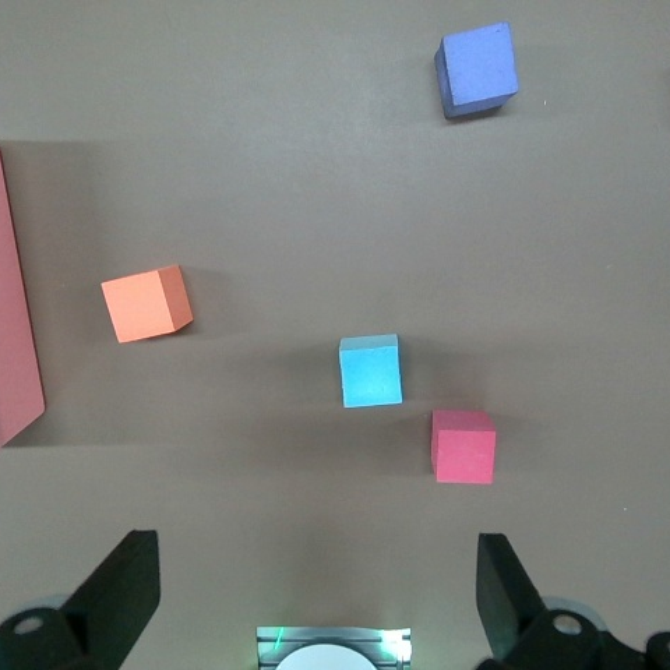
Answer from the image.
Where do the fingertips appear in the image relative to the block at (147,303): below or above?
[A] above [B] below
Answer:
[B]
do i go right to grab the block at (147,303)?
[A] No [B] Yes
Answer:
[A]
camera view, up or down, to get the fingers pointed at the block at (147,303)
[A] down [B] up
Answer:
[B]
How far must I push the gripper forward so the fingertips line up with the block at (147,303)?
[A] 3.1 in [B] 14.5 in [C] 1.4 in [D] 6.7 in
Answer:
[B]
